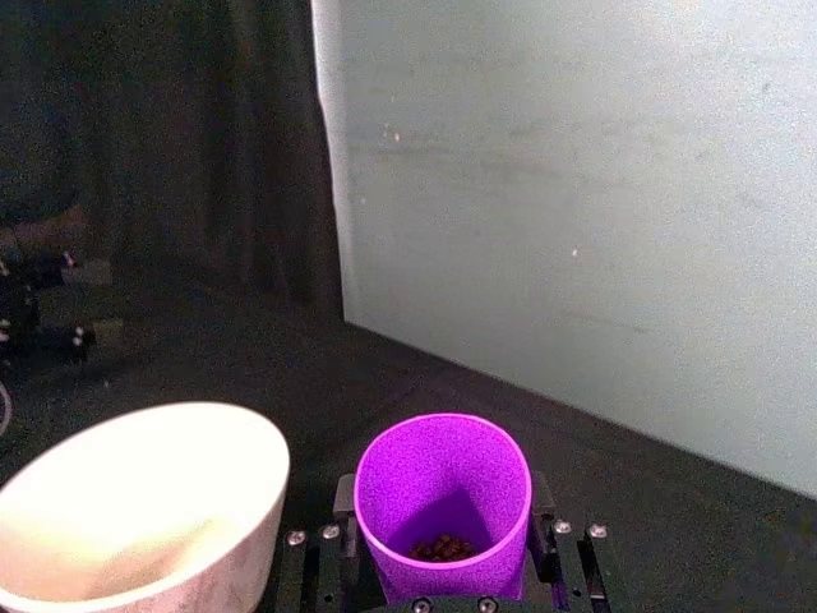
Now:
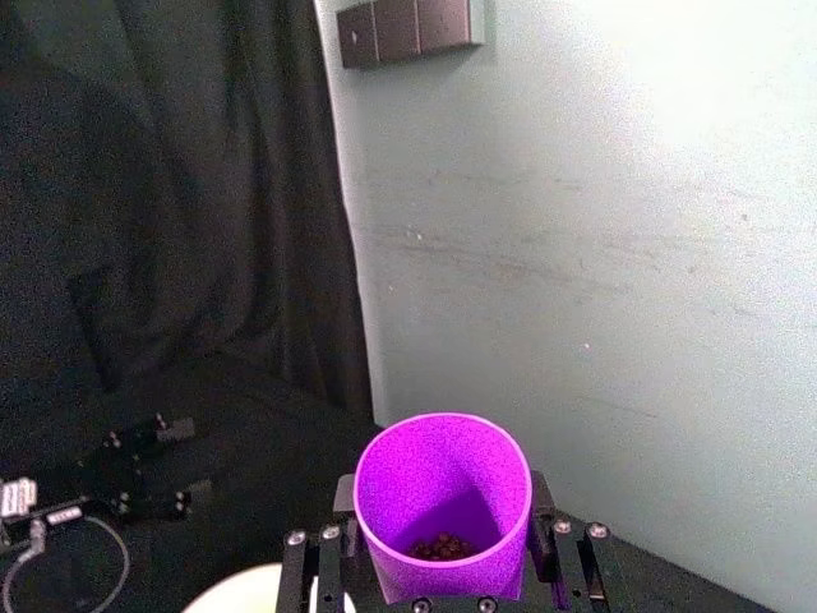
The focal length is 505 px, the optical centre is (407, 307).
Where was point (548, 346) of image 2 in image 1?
[532, 255]
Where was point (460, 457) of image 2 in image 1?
moved
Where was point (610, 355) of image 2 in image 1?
[600, 261]
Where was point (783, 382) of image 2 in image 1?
[789, 280]
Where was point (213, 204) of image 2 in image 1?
[168, 85]
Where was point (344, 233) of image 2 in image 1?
[316, 136]
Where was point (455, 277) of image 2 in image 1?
[435, 182]
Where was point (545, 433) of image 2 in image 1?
[524, 354]
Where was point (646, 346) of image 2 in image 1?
[640, 248]
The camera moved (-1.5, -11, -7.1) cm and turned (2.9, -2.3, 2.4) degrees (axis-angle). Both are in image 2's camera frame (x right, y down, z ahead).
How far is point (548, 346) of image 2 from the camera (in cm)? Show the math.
Same point in image 1: (532, 255)
Lens distortion: small
Without the rotation = (532, 255) rotated by (-2.9, 2.3, -2.4) degrees = (551, 275)
Parallax in y = 275 - 346 = -71 px
Pixels from centre = 275 - 307 = -32 px
Depth = (focal length * move down - pixels from centre * move ahead) / parallax = (505 * (-11) - (-32) * (-7.1)) / (-71) = (-5555 - 227.2) / (-71) = -5782.2 / (-71) = 81.4 cm
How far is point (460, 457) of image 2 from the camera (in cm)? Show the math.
Same point in image 1: it moved, so can't triangulate
Depth by eye ~ 16.5 cm
